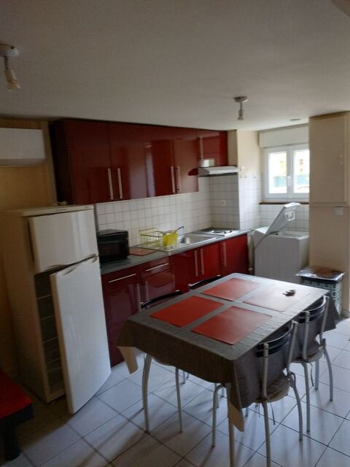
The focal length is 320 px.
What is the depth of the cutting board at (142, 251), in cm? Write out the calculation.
Edges: (129, 249), (154, 252)
Actual size ≈ 26.0 cm
Apparent size = √((154 - 129)² + (252 - 249)²) = 25 px
Distance from the camera = focal length · actual size / apparent size = 320 · 26.0 / 25 = 332.8 cm
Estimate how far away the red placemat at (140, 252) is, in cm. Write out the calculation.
Edges: (129, 249), (154, 252)
Actual size ≈ 26.1 cm
Apparent size = √((154 - 129)² + (252 - 249)²) = 25 px
Distance from the camera = focal length · actual size / apparent size = 320 · 26.1 / 25 = 334.1 cm
